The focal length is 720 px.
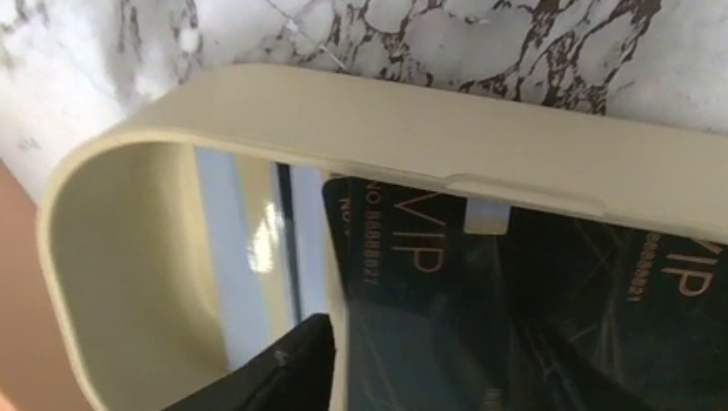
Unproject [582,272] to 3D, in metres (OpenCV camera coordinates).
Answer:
(0.044, 0.013, 0.140)

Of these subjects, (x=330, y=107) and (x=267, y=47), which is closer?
(x=330, y=107)

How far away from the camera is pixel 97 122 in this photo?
189 mm

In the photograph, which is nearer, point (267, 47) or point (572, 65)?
point (572, 65)

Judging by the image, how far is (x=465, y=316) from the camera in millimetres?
151

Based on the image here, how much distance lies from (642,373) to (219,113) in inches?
4.03

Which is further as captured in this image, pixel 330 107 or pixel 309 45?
pixel 309 45

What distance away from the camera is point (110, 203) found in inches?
6.44

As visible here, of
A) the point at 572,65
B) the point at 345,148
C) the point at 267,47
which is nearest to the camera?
the point at 345,148

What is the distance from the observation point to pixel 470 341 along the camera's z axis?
0.154 metres

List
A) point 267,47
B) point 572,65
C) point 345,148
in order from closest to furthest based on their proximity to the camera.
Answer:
point 345,148
point 572,65
point 267,47

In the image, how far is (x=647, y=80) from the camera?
0.451ft

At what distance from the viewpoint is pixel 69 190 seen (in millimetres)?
146

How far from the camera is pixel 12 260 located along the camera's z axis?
20.1 cm

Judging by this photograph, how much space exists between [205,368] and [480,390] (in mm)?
82

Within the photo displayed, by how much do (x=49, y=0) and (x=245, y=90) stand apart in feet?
0.210

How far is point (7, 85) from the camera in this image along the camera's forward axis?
0.193 meters

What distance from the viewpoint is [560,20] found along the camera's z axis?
0.452ft

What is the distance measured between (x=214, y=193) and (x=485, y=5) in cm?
7.3

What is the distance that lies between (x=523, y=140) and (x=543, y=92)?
2.7 cm

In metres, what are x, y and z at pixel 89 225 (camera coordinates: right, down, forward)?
(-0.057, 0.004, 0.160)

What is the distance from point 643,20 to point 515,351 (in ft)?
0.230

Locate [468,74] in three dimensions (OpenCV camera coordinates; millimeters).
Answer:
(22, -27, 150)
